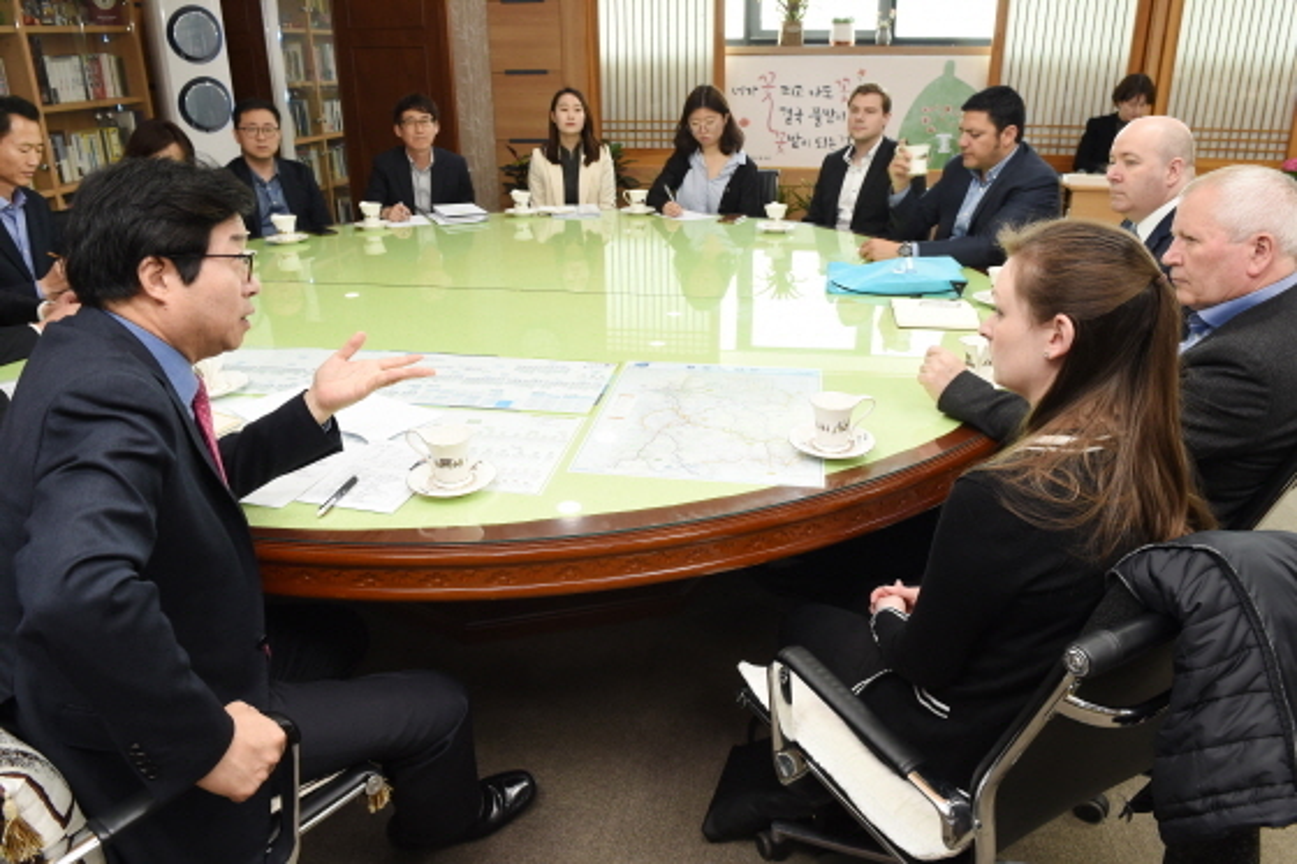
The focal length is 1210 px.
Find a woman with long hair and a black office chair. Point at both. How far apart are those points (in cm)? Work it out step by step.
Woman with long hair: pixel (1031, 499), depth ≈ 175.1 cm
Black office chair: pixel (1008, 779), depth ≈ 177.3 cm
Gap across the image ≈ 41.2 cm
Depth gap = 177.3 - 175.1 = 2.2 cm
Straight-line distance = √(gap across the image² + depth gap²) = √(41.2² + 2.2²) = 41.3 cm
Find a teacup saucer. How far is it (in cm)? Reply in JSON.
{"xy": [811, 450], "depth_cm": 228.7}
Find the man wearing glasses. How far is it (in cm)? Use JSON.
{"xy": [274, 174], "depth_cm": 469.1}
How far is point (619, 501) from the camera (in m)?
2.146
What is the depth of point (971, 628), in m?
1.818
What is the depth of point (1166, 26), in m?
6.661
